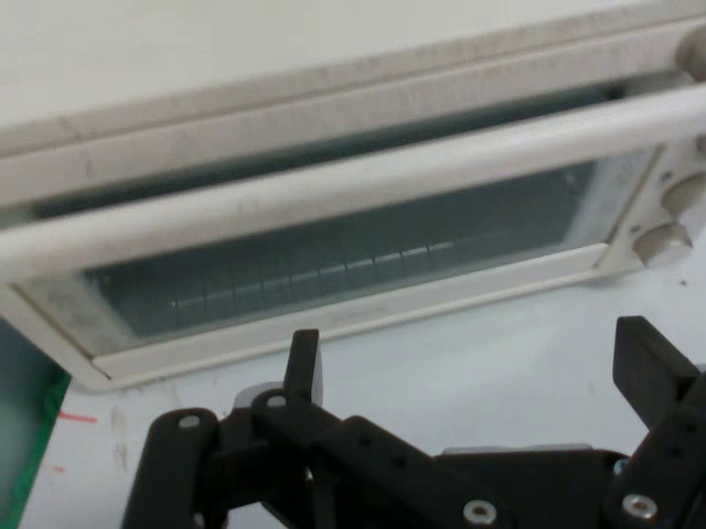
How far off is the spot at x=441, y=325 from whoever took this picture?
Options: 550 millimeters | 350 millimeters | 142 millimeters | 223 millimeters
550 millimeters
Tell me which of the spot at x=82, y=127 and the spot at x=82, y=505 sits nearer to the lens.
Options: the spot at x=82, y=505 | the spot at x=82, y=127
the spot at x=82, y=127
Checking: how far is the spot at x=639, y=74 from my camera right now?
Options: 117 millimeters | 339 millimeters | 576 millimeters | 199 millimeters
339 millimeters
From the camera's viewpoint, is the spot at x=124, y=410 closer in than the spot at x=146, y=125?
Options: Yes | No
No
How far into the scene is the spot at x=483, y=434, counting from the camera?
Options: 1055 millimeters | 723 millimeters | 496 millimeters
496 millimeters
What's the as-the-crow-flies distance from the spot at x=82, y=505 to the spot at x=483, y=434?
Options: 303 millimeters | 1313 millimeters | 631 millimeters
303 millimeters
